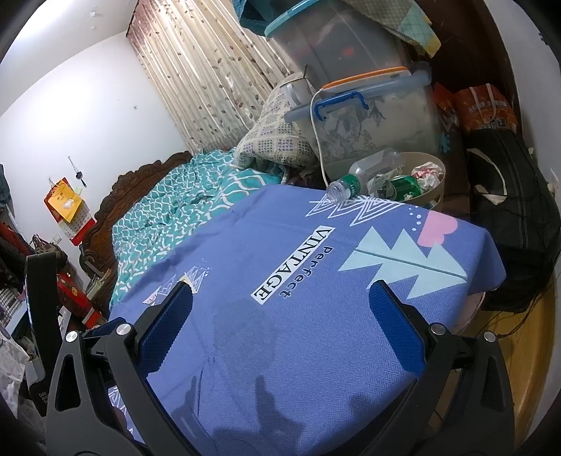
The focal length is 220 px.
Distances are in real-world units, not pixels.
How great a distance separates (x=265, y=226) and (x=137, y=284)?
487mm

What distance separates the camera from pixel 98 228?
66.27 inches

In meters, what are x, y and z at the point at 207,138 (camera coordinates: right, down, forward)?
(-0.781, -0.937, 2.096)

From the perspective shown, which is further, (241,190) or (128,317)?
(241,190)

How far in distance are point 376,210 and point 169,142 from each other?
8.517 ft

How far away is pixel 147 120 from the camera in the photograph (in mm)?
1985

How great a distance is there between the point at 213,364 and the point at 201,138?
7.914 ft

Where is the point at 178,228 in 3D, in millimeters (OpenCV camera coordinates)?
(-502, 15, 988)

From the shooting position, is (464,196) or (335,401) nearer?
(335,401)

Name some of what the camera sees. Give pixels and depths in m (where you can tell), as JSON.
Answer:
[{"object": "clear plastic bottle", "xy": [365, 174]}, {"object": "blue-violet cloth", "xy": [316, 316], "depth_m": 0.237}]

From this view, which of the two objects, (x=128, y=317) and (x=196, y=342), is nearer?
(x=196, y=342)

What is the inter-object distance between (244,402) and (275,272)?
20.5 cm

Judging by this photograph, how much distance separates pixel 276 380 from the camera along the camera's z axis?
187 millimetres

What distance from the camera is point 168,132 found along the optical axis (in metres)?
2.187

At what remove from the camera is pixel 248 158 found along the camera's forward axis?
35.00 inches

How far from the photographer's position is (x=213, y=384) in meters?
0.209

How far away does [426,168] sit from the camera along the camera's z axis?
366mm

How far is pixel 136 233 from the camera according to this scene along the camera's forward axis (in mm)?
1606
